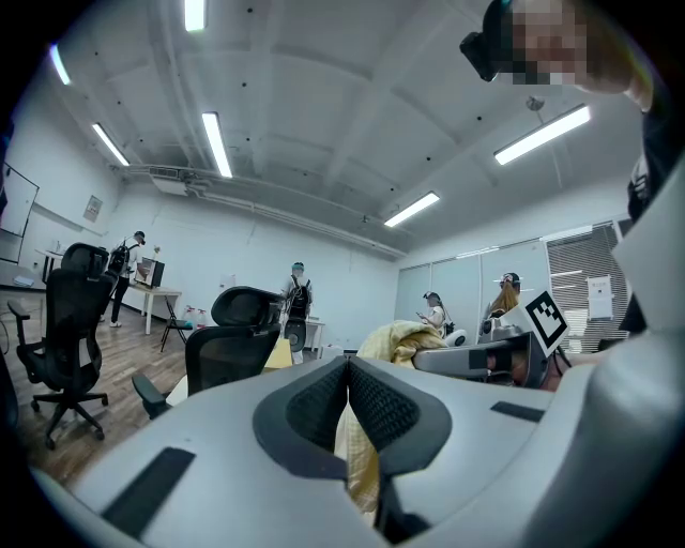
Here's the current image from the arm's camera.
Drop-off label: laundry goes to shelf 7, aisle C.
Q: Let me know the depth of the spot at pixel 288,269. Give it in metres. Leave out the unit.
A: 3.59
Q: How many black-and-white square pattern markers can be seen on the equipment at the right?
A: There is one black-and-white marker.
Q: For this image, is the cloth at 402,340 less than 0.09 m away from the camera? Return a boolean.
A: False
Q: How far away from the viewer does the chair at 231,352 sit? Give it in metres. Leave out the unit.
A: 0.51
Q: At what distance from the camera does the spot at pixel 468,252 appear? Give it in metres. Leave out the unit.
A: 2.68
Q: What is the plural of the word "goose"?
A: The plural of "goose" is "geese".
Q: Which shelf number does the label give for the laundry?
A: The label says shelf 7.
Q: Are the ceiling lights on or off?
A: Switched on
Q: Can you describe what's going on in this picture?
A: A gripper with dark, textured jaws is in the foreground, with a pale yellow cloth at its tips. Around it is a bright room with white walls, a wooden-looking floor and black office chairs. Several people wearing gear on their heads are spread around the room.
